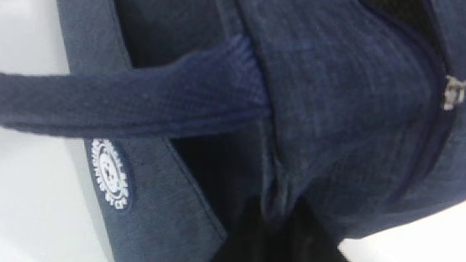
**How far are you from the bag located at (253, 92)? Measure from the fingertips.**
Something like 4.9 cm.

